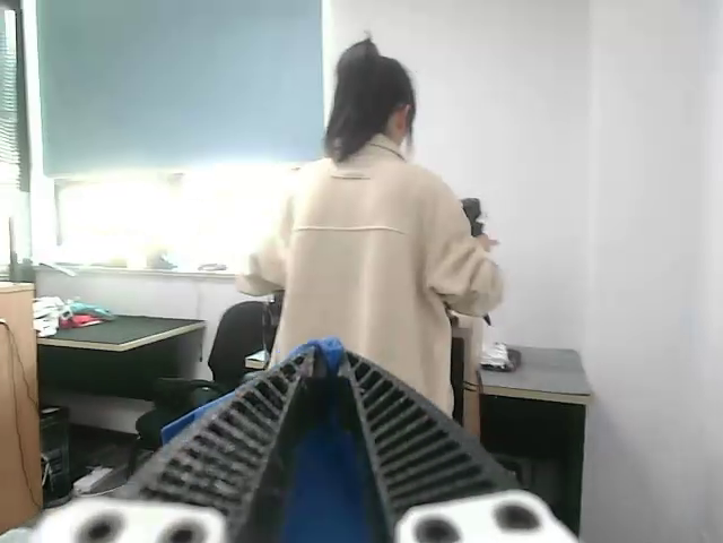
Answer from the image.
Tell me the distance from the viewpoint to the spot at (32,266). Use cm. 259.1 centimetres.
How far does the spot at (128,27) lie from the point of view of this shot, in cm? 234.0 centimetres.
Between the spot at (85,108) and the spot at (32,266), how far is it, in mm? 836 millimetres.
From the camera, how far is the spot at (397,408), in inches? 4.0 inches.
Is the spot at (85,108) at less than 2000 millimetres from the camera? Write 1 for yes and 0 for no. 0
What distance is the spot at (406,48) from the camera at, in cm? 191.0 centimetres.
